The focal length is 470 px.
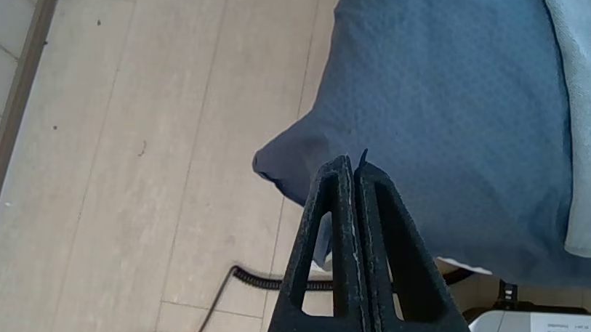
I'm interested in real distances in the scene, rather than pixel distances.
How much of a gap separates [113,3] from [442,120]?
1.012m

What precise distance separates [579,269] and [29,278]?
1.022 meters

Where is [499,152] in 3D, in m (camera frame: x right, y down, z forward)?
(0.166, -0.011, 0.380)

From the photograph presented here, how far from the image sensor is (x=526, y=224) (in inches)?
16.33

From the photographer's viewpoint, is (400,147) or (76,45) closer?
(400,147)

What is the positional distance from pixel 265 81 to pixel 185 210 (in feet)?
1.122

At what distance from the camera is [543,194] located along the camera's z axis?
1.286ft

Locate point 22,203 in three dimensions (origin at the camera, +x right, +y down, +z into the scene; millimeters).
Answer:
(-601, 84, 1046)

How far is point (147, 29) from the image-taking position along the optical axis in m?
1.133

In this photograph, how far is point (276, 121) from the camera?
1.063m

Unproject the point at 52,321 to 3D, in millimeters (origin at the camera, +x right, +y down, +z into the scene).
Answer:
(-506, 325, 975)

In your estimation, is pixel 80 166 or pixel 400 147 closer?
pixel 400 147

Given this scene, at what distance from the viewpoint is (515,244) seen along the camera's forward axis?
0.433m

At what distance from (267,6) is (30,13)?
1.793 feet

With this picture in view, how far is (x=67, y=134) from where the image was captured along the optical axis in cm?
107.8

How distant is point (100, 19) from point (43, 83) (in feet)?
0.662

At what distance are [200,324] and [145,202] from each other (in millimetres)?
289

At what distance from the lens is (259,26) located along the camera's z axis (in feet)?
3.691

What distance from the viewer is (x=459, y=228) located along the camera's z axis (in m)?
0.430

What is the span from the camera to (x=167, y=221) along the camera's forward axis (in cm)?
101.6
